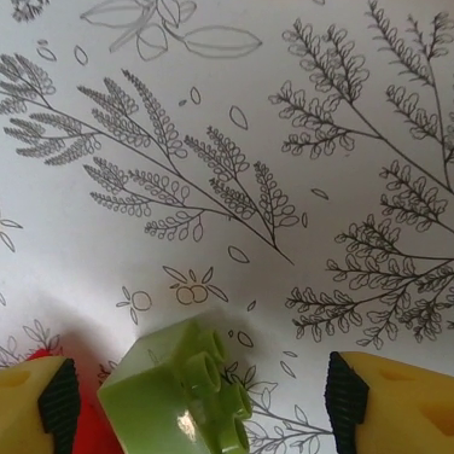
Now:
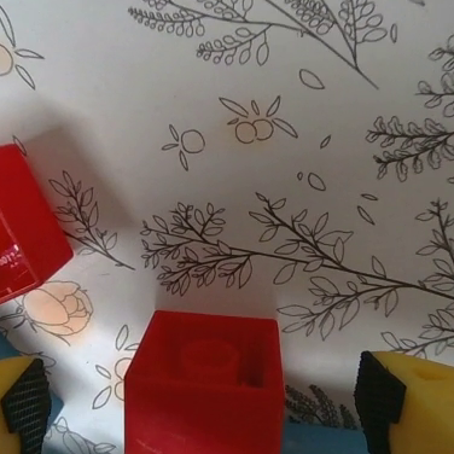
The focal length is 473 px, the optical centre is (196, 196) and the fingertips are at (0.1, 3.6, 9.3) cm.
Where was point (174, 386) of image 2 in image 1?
out of view
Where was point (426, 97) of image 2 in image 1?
[334, 272]
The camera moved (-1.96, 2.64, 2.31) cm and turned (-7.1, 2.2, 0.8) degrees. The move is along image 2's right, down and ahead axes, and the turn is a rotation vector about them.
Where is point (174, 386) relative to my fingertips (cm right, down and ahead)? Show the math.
Match in image 1: out of view, so can't triangulate
Depth by eye ≈ 9.1 cm
Right of the camera = (x - centre x) * depth / focal length = (174 - 196) * 9.1 / 473 = -0.4 cm
Down from the camera = (y - centre y) * depth / focal length = (386 - 196) * 9.1 / 473 = 3.7 cm
From the fingertips = (right, down, depth) - fingertips = (-0.4, 3.7, 9.1) - (0.1, 3.6, 9.3) = (-0.5, 0.1, -0.2) cm
Between the fingers? yes
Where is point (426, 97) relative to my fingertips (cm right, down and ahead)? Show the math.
Match in image 1: (334, 272)
Lens distortion: small
With the camera's turn undone = (334, 272) rotated by (7.1, -2.2, -0.8) degrees = (314, 211)
Disparity in y = 211 - 97 = 114 px
Pixels from centre = 211 - 196 = 15 px
Depth = (focal length * move down - pixels from centre * move ahead) / disparity = (473 * 2.64 - 15 * 2.31) / 114 = (1248.72 - 34.65) / 114 = 1214.07 / 114 = 10.6 cm
Right of the camera = (x - centre x) * depth / focal length = (426 - 196) * 10.6 / 473 = 5.2 cm
Down from the camera = (y - centre y) * depth / focal length = (97 - 196) * 10.6 / 473 = -2.2 cm
From the fingertips = (right, down, depth) - fingertips = (5.2, -2.2, 10.6) - (0.1, 3.6, 9.3) = (5.1, -5.8, 1.3) cm
Between the fingers? no
